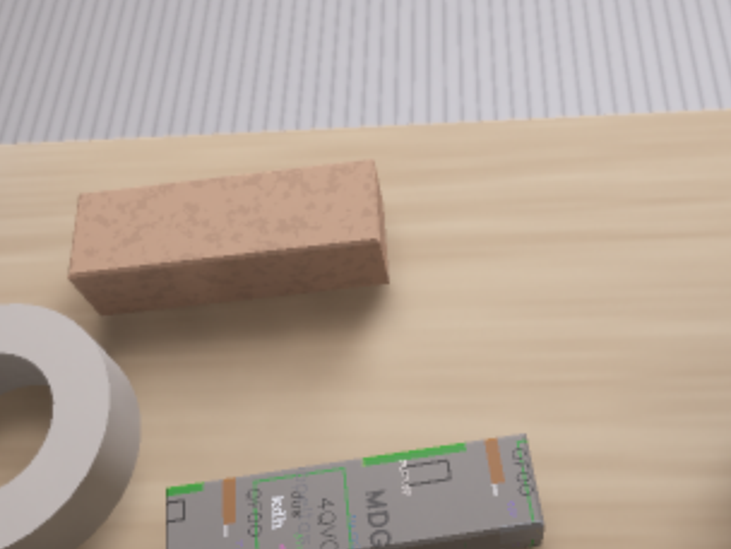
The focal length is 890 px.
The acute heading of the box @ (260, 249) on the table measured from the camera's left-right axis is 3 degrees.
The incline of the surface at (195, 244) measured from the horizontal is 0 degrees.
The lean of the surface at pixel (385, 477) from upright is 90 degrees.
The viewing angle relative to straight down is 30 degrees.
